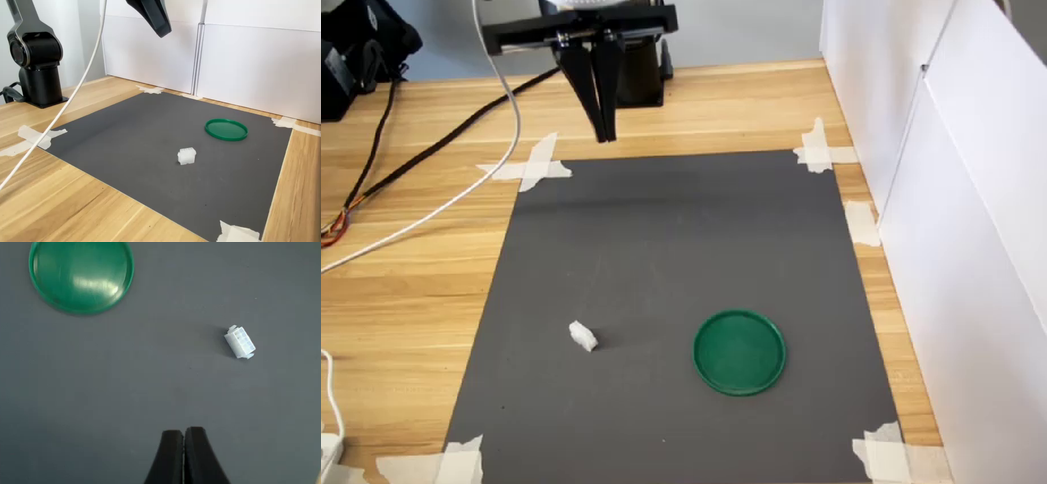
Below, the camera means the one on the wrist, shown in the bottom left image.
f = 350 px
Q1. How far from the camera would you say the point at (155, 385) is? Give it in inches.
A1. Roughly 12.1 in from the viewpoint.

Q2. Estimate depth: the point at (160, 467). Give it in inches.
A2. I'd estimate 5.4 in.

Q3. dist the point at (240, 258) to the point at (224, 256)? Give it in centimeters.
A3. Close to 1.5 cm.

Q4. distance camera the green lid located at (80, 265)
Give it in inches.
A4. 12.0 in.

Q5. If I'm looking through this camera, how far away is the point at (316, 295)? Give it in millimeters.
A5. Its depth is about 319 mm.

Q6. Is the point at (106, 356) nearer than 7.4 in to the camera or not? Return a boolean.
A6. False

